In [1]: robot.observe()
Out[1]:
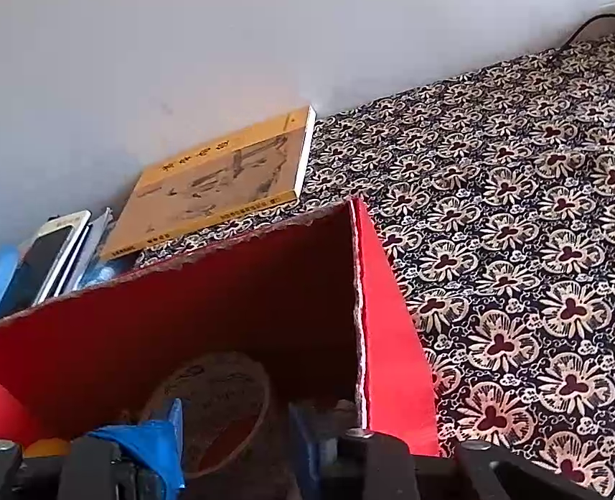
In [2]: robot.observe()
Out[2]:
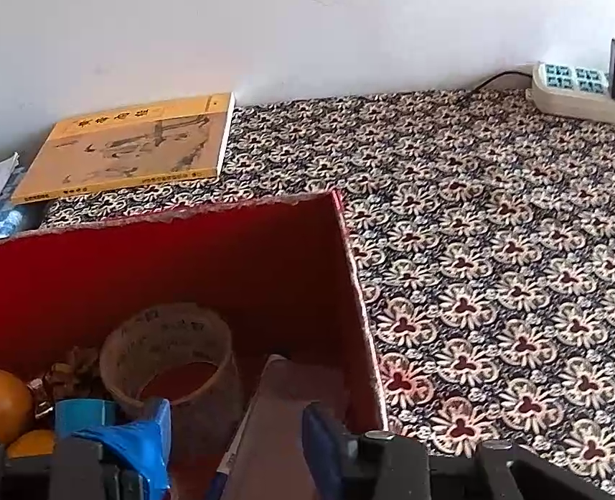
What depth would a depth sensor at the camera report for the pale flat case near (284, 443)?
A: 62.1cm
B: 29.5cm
B
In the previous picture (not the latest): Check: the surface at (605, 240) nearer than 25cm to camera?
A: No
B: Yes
A
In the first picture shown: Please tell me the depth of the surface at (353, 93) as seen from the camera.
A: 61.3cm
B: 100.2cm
A
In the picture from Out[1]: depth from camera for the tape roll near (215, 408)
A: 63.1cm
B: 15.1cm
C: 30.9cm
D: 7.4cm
C
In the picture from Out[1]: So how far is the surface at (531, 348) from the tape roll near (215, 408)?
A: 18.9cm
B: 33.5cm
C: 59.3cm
A
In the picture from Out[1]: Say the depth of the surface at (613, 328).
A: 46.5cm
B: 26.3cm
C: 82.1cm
B
